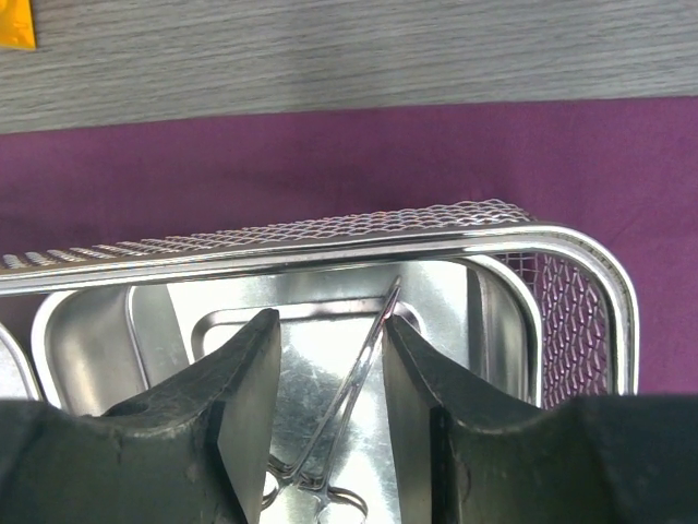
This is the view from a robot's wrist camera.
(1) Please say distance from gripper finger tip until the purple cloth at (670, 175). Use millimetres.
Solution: Roughly 130 millimetres.
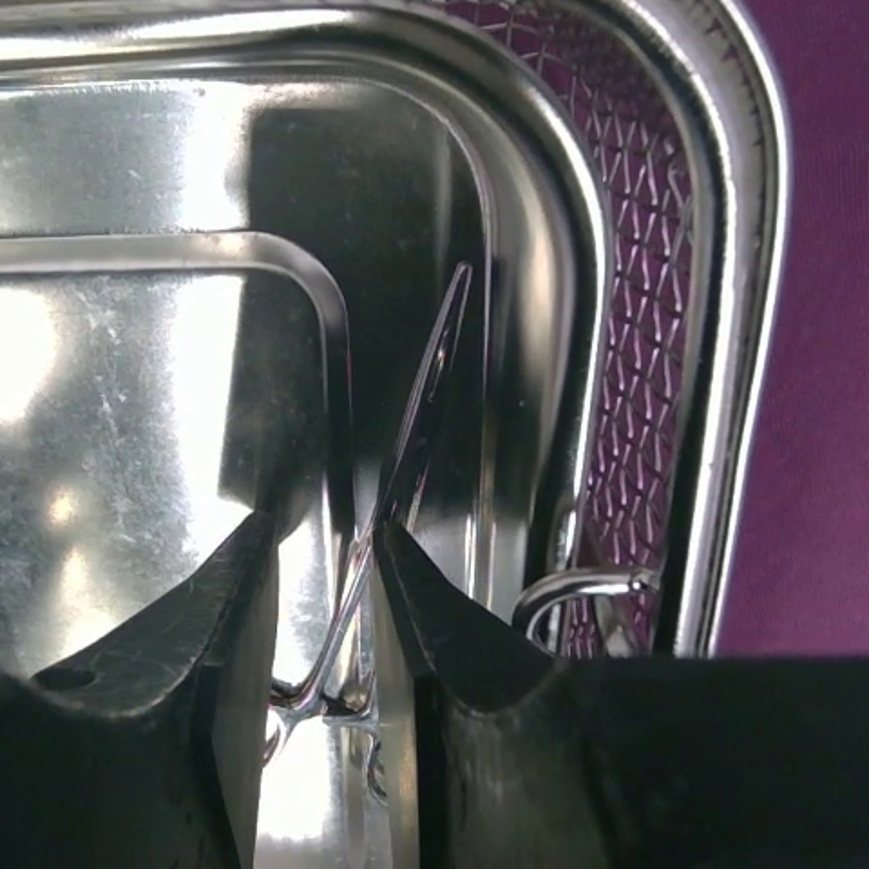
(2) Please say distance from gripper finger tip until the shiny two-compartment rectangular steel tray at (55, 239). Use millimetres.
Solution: Roughly 71 millimetres.
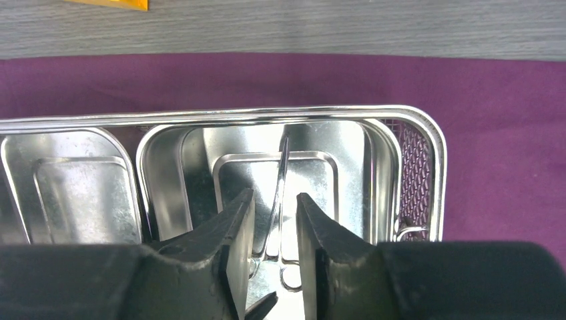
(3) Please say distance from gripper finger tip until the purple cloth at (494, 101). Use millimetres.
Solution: Roughly 161 millimetres.
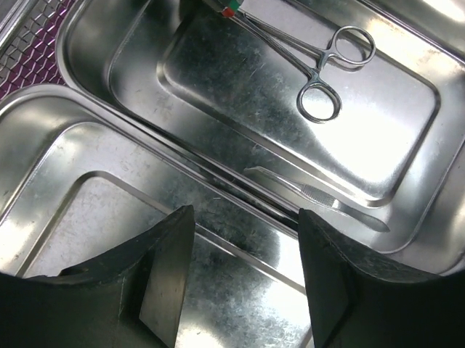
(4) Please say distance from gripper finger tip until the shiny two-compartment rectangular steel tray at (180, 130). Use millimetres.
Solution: Roughly 79 millimetres.
